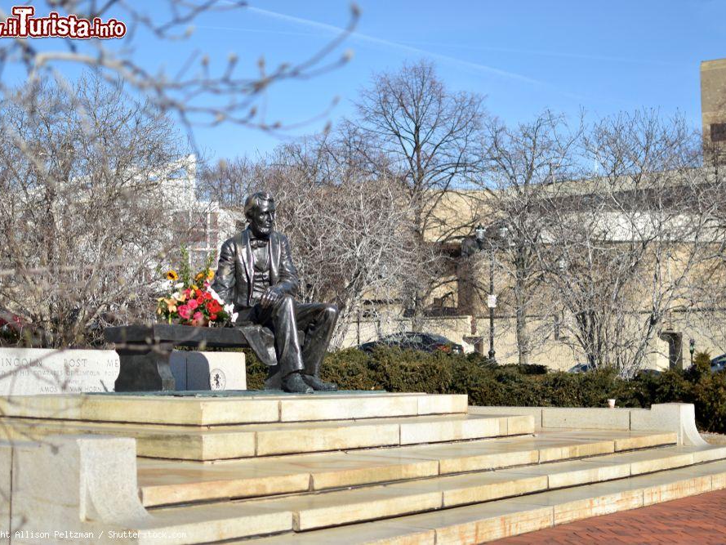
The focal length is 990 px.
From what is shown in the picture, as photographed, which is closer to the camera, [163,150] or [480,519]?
[480,519]

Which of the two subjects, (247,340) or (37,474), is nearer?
(37,474)

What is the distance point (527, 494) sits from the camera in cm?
946

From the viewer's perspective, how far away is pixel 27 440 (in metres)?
7.51

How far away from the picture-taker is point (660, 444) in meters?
13.4

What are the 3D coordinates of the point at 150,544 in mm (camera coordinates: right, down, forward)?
(-1305, 1672, 6110)

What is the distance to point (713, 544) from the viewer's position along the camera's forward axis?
8.11 metres

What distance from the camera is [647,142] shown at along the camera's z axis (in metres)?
24.6

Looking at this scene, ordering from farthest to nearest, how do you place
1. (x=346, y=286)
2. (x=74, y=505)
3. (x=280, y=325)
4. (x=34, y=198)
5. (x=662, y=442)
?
1. (x=346, y=286)
2. (x=34, y=198)
3. (x=662, y=442)
4. (x=280, y=325)
5. (x=74, y=505)

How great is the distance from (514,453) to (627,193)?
1414cm

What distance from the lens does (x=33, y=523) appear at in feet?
21.8

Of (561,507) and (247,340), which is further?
(247,340)

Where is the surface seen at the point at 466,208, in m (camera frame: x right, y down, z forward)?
(5.30, -3.25, 50.70)

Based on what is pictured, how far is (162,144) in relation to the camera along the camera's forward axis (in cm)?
2649

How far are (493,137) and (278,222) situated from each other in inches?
313

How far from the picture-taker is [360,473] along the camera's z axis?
27.6 ft

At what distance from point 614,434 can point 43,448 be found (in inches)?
347

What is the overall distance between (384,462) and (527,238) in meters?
15.2

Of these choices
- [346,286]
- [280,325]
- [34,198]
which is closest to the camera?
[280,325]

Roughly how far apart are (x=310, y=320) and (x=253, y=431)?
9.80ft

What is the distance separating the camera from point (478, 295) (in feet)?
151

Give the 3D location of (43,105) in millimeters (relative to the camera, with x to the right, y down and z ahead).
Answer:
(-6877, -3588, 21416)

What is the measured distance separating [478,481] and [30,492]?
13.5 feet
